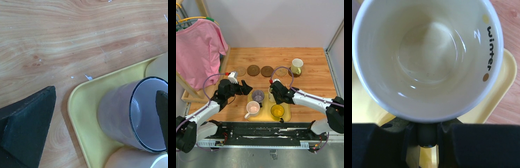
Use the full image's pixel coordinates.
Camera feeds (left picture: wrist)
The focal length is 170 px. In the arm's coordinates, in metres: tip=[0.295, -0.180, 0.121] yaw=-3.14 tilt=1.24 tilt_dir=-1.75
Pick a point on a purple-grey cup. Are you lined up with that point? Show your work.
Purple-grey cup: pixel (122, 115)
Going straight down, the gripper lands at: (70, 104)
Offset right in the image ≈ 0.044 m
Offset up in the image ≈ -0.015 m
Image right, in the arm's axes = (cos(yaw), sin(yaw)) = (cos(-3.14), sin(-3.14)) = (-1.000, -0.002)
Image up, in the arm's axes = (-sin(yaw), cos(yaw)) = (0.002, -1.000)
Move = offset right × image right + offset up × image up = 0.044 × (-1.000, -0.002) + (-0.015) × (0.002, -1.000) = (-0.044, 0.015) m
Goal = tip + move = (0.295, -0.180) + (-0.044, 0.015) = (0.251, -0.165) m
Length of the move = √((-0.044)² + 0.015²) = 0.046 m
Lined up (within 0.02 m)? 0.046 ≥ 0.02, so no
